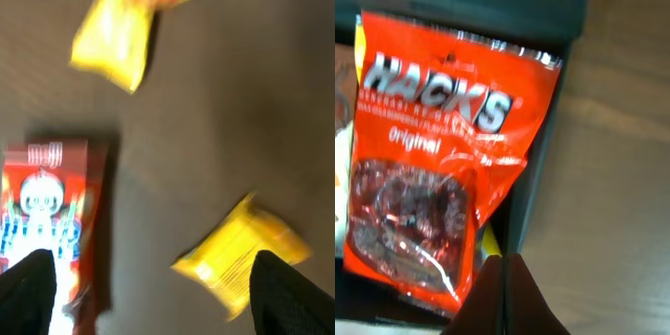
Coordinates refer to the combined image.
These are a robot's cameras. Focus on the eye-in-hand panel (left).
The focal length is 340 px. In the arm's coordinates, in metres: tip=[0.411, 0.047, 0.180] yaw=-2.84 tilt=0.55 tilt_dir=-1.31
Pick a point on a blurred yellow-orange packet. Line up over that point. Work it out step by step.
Blurred yellow-orange packet: at (132, 11)
Going straight down, the gripper lands at: (141, 209)
Gap right in the image ≈ -0.011 m
Gap up in the image ≈ 0.154 m
Image right, in the arm's axes = (cos(yaw), sin(yaw)) = (cos(-2.84), sin(-2.84)) = (-0.955, -0.297)
Image up, in the arm's axes = (-sin(yaw), cos(yaw)) = (0.297, -0.955)
Move = gap right * image right + gap up * image up = -0.011 * (-0.955, -0.297) + 0.154 * (0.297, -0.955) = (0.056, -0.144) m
Goal = tip + move = (0.411, 0.047) + (0.056, -0.144) = (0.467, -0.097) m
Distance to move = sqrt(0.056^2 + (-0.144)^2) = 0.155 m
Already lined up (within 0.02 m)? 0.155 >= 0.02, so no
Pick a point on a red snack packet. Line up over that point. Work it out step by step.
Red snack packet: at (48, 221)
Going straight down, the gripper lands at: (141, 209)
Gap right in the image ≈ -0.064 m
Gap up in the image ≈ -0.004 m
Image right, in the arm's axes = (cos(yaw), sin(yaw)) = (cos(-2.84), sin(-2.84)) = (-0.955, -0.297)
Image up, in the arm's axes = (-sin(yaw), cos(yaw)) = (0.297, -0.955)
Move = gap right * image right + gap up * image up = -0.064 * (-0.955, -0.297) + (-0.004) * (0.297, -0.955) = (0.060, 0.023) m
Goal = tip + move = (0.411, 0.047) + (0.060, 0.023) = (0.471, 0.070) m
Distance to move = sqrt(0.060^2 + 0.023^2) = 0.064 m
Already lined up (within 0.02 m)? 0.064 >= 0.02, so no
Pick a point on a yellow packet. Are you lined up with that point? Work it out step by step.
Yellow packet: at (242, 251)
Going straight down, the gripper lands at: (141, 209)
Gap right in the image ≈ 0.075 m
Gap up in the image ≈ -0.028 m
Image right, in the arm's axes = (cos(yaw), sin(yaw)) = (cos(-2.84), sin(-2.84)) = (-0.955, -0.297)
Image up, in the arm's axes = (-sin(yaw), cos(yaw)) = (0.297, -0.955)
Move = gap right * image right + gap up * image up = 0.075 * (-0.955, -0.297) + (-0.028) * (0.297, -0.955) = (-0.080, 0.004) m
Goal = tip + move = (0.411, 0.047) + (-0.080, 0.004) = (0.331, 0.051) m
Distance to move = sqrt((-0.080)^2 + 0.004^2) = 0.080 m
Lined up (within 0.02 m)? 0.080 >= 0.02, so no
